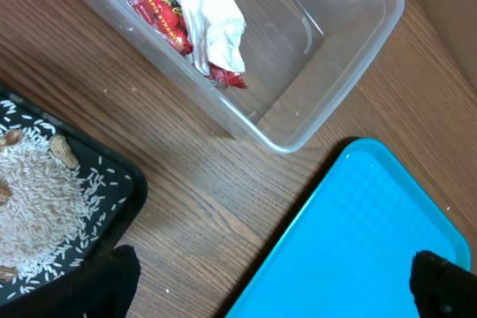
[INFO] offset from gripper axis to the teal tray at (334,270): Right by 70 millimeters / down by 195 millimeters.
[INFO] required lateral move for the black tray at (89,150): Left.
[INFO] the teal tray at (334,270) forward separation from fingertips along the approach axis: 176 millimeters.
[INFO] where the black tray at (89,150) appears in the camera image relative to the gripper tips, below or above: Above.
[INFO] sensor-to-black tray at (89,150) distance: 228 millimeters.
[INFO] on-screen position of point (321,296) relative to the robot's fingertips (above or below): Below.
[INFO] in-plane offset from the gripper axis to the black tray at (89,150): Left by 148 millimeters / down by 21 millimeters.
